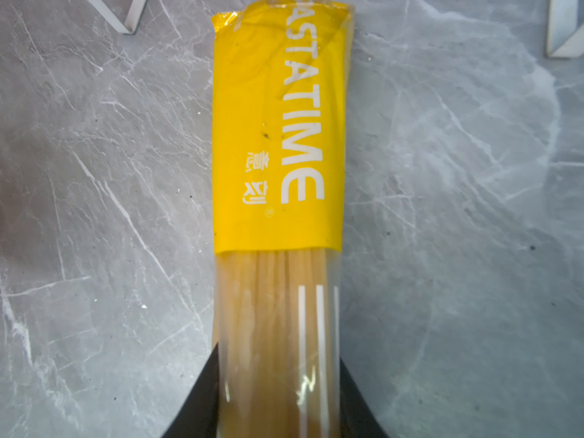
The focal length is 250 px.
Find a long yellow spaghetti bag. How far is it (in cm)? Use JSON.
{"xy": [281, 43], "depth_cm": 12.4}
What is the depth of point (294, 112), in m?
0.11
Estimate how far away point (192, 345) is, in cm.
14.1
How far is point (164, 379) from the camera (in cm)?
14.1
